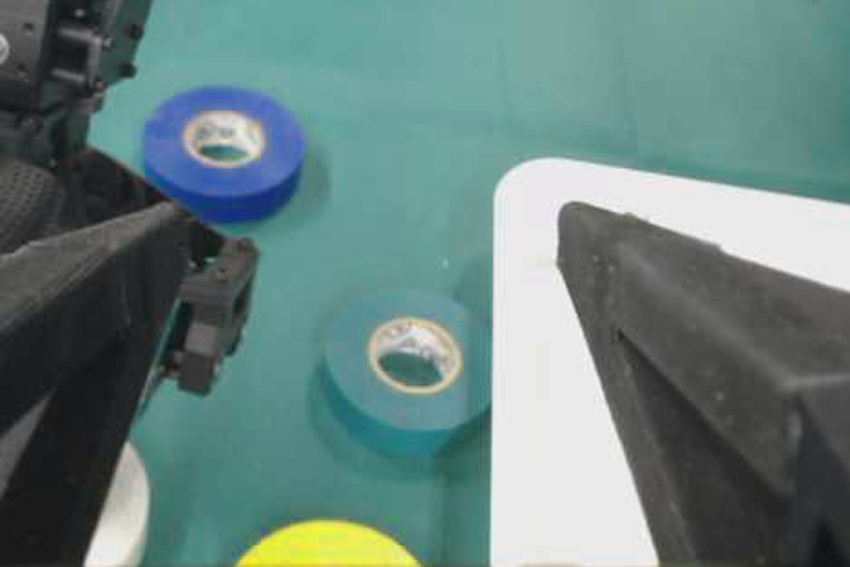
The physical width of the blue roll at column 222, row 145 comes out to 0.068m.
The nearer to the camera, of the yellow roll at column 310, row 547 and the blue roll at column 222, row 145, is the yellow roll.
